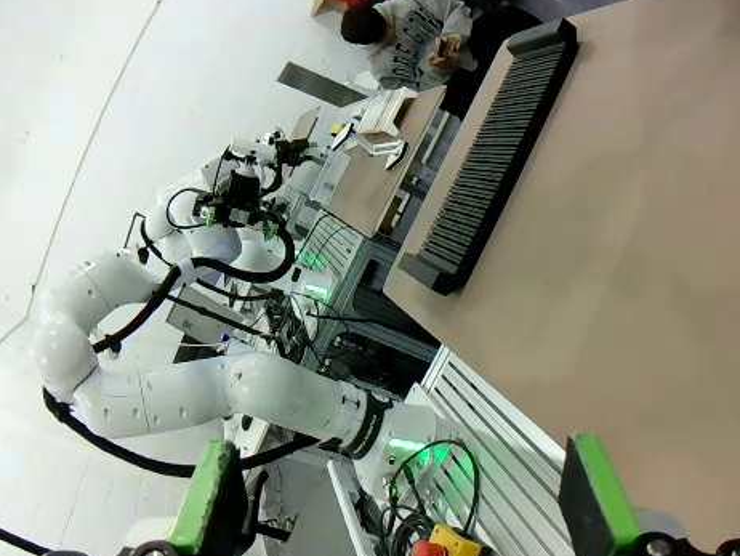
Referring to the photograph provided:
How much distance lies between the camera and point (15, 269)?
15.862ft

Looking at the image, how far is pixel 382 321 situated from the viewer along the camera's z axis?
2199 mm

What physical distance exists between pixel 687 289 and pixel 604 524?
44.3 centimetres

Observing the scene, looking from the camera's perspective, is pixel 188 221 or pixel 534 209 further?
pixel 188 221

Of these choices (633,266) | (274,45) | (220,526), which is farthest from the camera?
(274,45)

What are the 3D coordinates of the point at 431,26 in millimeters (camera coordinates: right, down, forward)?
(291, -1208, 2576)

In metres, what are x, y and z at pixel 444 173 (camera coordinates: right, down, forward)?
(0.147, -0.207, 1.124)

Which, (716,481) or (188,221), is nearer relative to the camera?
(716,481)

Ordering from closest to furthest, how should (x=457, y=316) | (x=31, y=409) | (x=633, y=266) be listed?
1. (x=633, y=266)
2. (x=457, y=316)
3. (x=31, y=409)

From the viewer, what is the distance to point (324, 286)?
82.77 inches

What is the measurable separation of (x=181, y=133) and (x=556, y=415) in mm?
5087

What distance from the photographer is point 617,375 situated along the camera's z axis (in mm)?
511

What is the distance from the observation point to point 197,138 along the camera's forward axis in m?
5.072

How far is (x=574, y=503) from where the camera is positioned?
12.1 cm

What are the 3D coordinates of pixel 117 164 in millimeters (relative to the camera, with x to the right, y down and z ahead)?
(-2349, -1059, 4942)

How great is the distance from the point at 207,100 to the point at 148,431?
470.0cm

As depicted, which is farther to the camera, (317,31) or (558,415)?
(317,31)

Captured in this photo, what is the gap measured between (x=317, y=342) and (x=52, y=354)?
1.277 metres

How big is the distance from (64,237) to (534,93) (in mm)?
5180

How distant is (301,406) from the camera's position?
0.927 metres

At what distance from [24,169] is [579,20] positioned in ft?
17.179

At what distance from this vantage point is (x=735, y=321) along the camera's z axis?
0.406 metres

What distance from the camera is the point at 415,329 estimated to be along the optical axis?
2.275 metres
